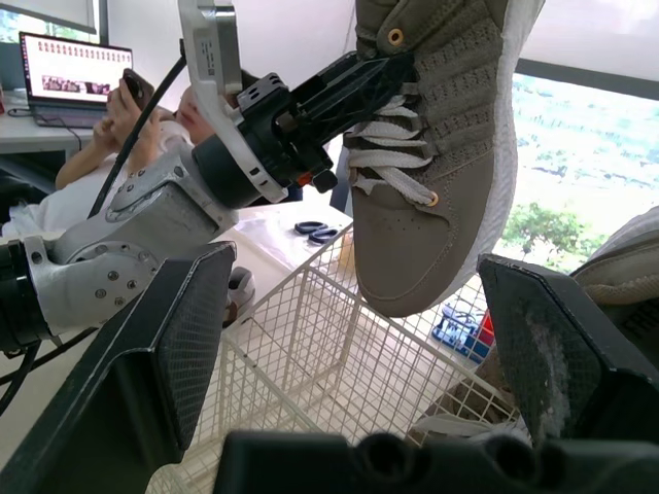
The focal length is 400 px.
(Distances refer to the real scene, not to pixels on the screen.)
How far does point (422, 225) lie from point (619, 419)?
144mm

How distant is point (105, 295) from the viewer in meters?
0.211

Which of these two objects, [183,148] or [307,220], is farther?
[307,220]

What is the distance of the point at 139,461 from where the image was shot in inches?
2.49

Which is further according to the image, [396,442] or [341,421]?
[341,421]

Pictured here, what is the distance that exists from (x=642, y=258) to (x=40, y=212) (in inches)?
44.05

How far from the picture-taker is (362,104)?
18.9 cm

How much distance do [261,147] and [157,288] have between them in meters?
0.136

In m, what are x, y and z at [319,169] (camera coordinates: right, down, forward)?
(-0.005, -0.040, 0.209)

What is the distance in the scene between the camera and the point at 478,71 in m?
0.169

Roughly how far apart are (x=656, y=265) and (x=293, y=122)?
0.169 meters

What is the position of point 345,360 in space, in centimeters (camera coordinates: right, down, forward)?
(1.9, 13.2, 45.9)

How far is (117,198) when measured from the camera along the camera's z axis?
0.741ft

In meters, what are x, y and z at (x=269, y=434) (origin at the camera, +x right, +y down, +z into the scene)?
(-0.007, 0.023, 0.049)

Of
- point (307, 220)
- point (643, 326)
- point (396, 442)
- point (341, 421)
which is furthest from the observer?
point (307, 220)

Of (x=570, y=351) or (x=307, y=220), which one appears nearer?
(x=570, y=351)

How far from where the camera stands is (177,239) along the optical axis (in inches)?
8.58

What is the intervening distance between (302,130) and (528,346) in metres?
0.149

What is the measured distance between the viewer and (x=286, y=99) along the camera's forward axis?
7.56 inches

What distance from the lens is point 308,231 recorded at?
2.722 feet

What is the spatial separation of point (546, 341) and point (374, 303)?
15.6 cm

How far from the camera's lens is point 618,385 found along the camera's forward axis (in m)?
0.059

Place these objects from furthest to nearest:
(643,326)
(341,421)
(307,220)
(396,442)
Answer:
(307,220) → (341,421) → (643,326) → (396,442)
